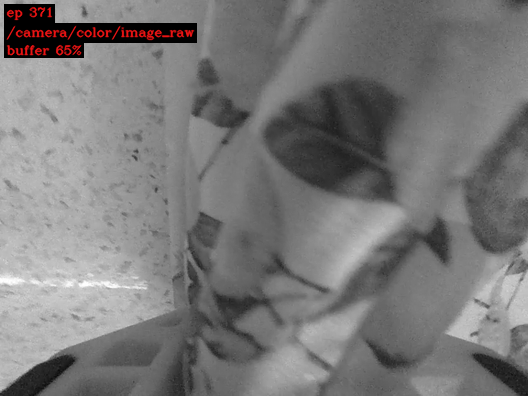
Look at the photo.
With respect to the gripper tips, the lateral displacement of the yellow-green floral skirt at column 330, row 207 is 0.8 cm right.
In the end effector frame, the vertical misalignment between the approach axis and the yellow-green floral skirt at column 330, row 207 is 5.1 cm up.
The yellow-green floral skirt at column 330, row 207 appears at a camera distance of 4.6 cm.
